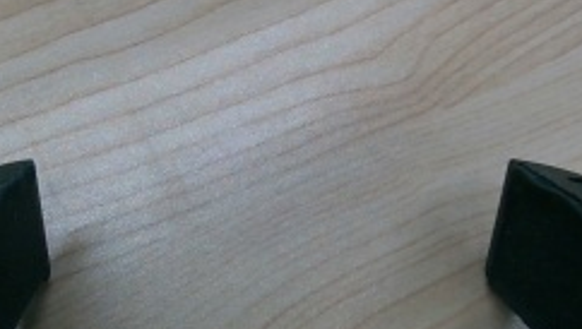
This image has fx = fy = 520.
- What's the range from the camera to point (407, 258)? Tell me briefly.
- Point (407, 258) sits 10.5 centimeters from the camera.
- What's the range from the camera to point (311, 243)? Tell me briefly.
- Point (311, 243) sits 10.4 centimeters from the camera.
- What's the range from the camera to point (328, 118)? Tell me briefly.
- Point (328, 118) sits 11.7 centimeters from the camera.
- What's the range from the camera to point (183, 22)? Tell me briefly.
- Point (183, 22) sits 12.5 centimeters from the camera.
- What's the range from the camera to point (114, 30)? Tell me briefly.
- Point (114, 30) sits 12.1 centimeters from the camera.
